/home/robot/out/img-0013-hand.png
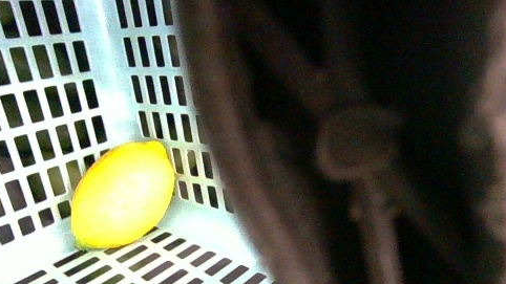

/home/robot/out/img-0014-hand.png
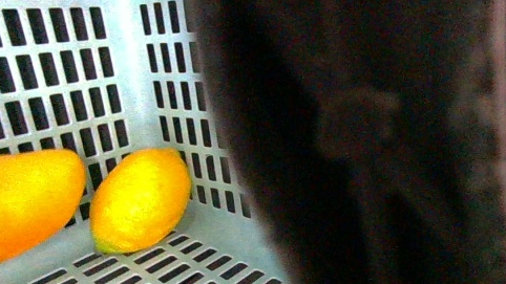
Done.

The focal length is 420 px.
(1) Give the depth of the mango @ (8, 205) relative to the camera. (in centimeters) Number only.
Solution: 22.9
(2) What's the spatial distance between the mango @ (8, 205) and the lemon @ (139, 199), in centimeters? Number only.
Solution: 7.6
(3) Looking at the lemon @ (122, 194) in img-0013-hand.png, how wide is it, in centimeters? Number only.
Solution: 7.3
